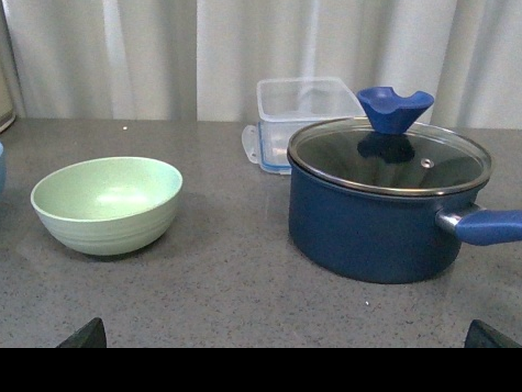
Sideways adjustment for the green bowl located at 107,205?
5.8 in to the left
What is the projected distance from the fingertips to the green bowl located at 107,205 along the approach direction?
13.0 in
